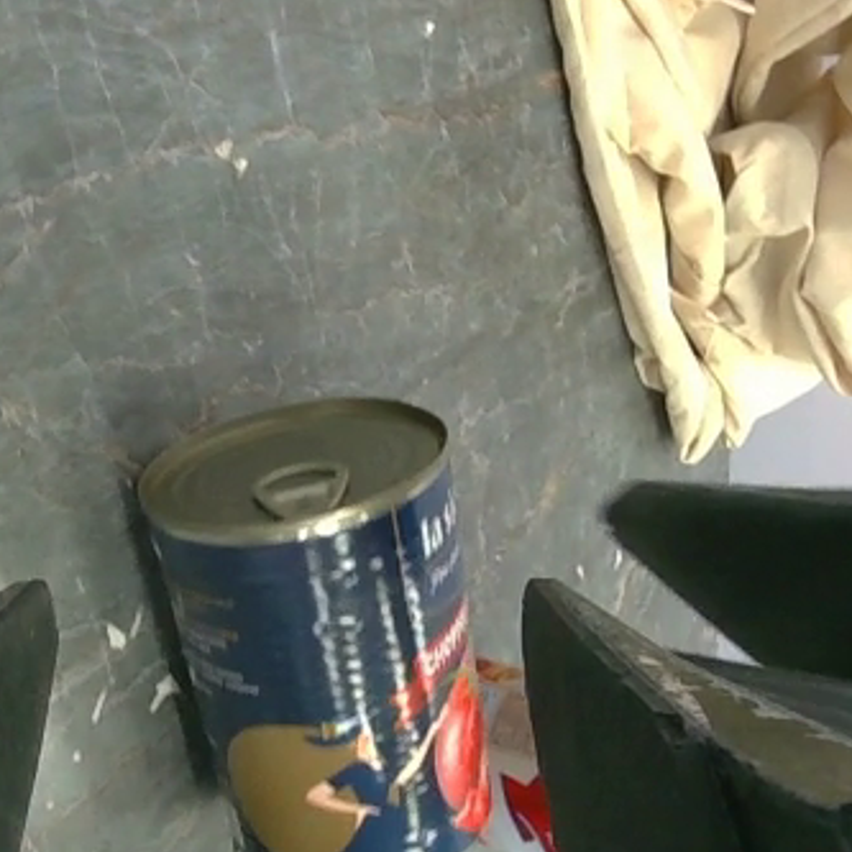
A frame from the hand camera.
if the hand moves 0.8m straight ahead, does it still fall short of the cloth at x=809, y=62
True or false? false
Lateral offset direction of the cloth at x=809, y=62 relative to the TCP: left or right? right
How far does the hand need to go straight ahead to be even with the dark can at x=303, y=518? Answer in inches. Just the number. 1.8
